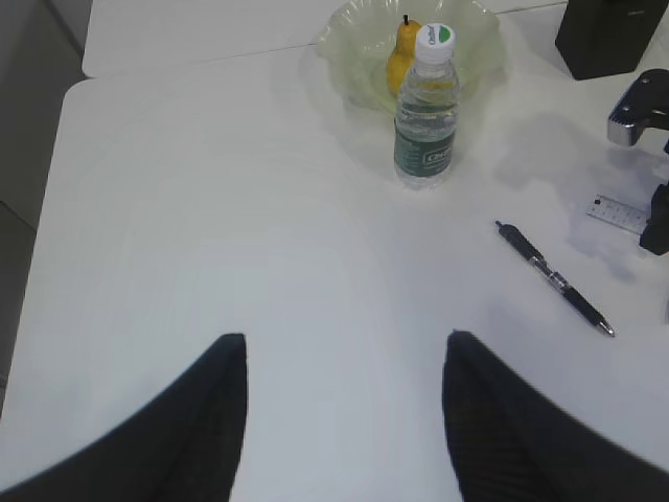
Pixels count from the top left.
the bottle how wide
No need to be exact. Tell me briefly. Maybe 0.05 m.
Estimate the distance that separates the pear at (402, 56) and the bottle at (429, 96). No need to be exact. Tell me briefly. Roughly 0.15 m.
Estimate how far from the lens the bottle is. No need to be exact. Tell me briefly. It's roughly 0.45 m from the lens.
